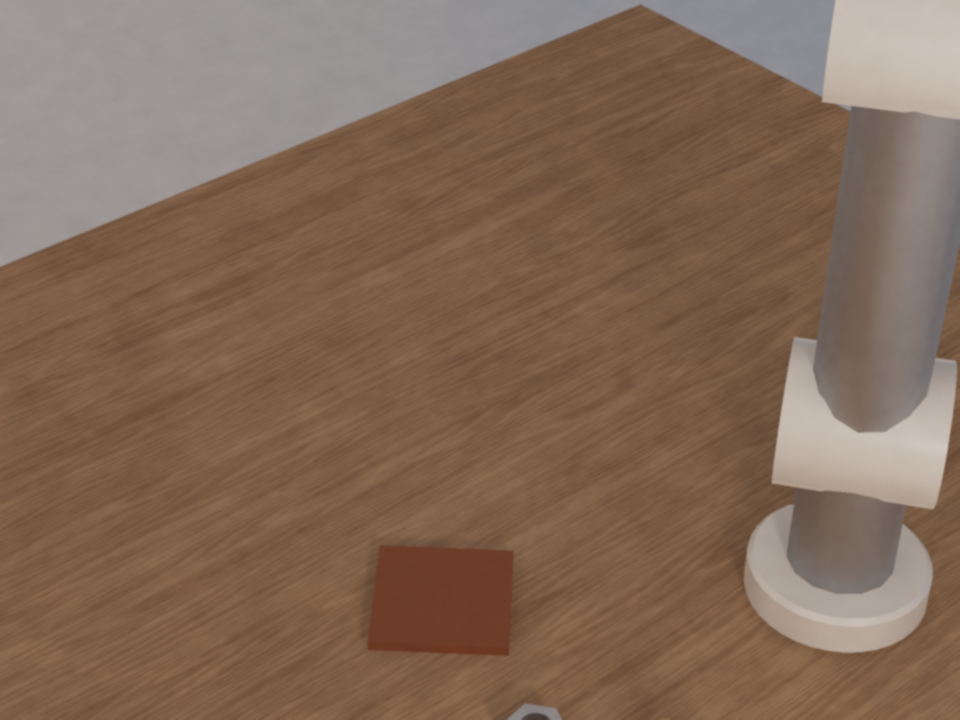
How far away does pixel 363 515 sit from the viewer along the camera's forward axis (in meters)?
1.556

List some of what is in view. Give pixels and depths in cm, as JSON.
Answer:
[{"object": "tile", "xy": [442, 600], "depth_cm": 146.8}]

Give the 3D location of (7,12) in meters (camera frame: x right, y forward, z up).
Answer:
(-0.957, 3.929, 0.704)

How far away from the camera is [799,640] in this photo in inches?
56.83

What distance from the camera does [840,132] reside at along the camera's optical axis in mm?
2041

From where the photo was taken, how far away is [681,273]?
183.1 cm

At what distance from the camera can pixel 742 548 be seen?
1.531m

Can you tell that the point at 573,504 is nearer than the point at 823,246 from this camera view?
Yes

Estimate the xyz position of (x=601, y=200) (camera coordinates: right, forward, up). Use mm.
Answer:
(121, 1931, 159)

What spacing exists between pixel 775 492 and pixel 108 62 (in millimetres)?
2485

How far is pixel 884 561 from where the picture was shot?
56.37 inches

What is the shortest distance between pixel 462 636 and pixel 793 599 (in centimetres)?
24.7

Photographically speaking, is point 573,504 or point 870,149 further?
point 573,504

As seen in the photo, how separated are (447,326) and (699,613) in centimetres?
41.3

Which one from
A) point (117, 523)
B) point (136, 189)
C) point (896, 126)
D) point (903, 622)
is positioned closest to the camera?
point (896, 126)

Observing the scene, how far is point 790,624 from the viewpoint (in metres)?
1.440

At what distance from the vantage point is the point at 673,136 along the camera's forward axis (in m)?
2.031

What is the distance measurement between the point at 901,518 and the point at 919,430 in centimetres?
10.9
